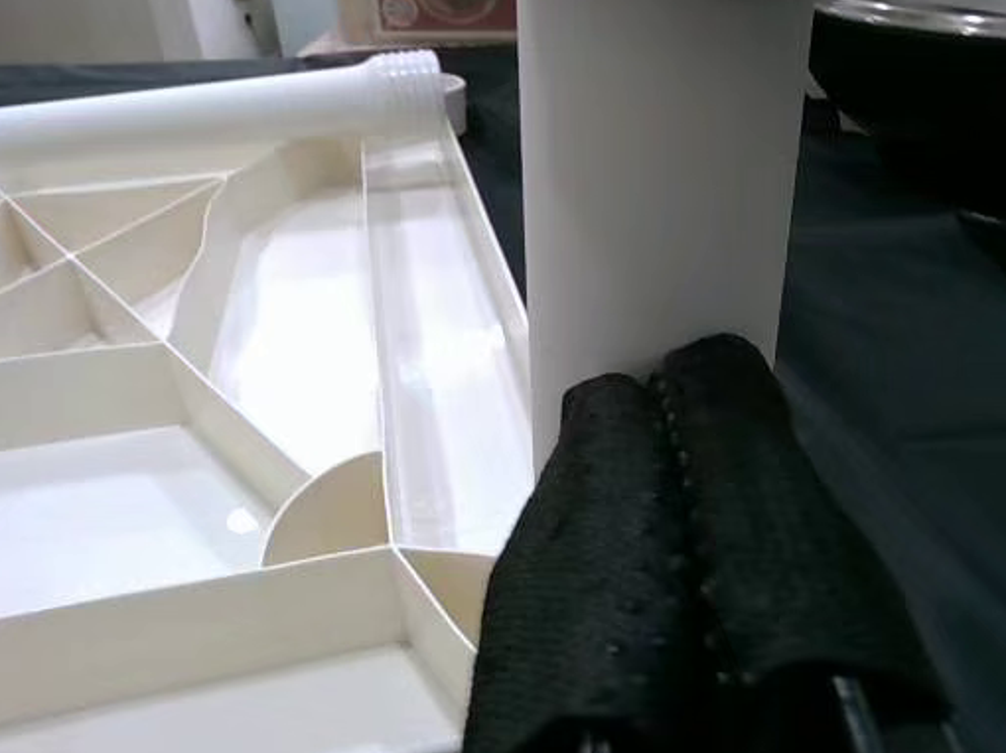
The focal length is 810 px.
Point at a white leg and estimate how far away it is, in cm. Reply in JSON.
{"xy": [661, 79], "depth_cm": 8.5}
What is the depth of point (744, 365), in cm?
8.6
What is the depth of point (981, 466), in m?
0.23
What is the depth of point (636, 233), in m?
0.09
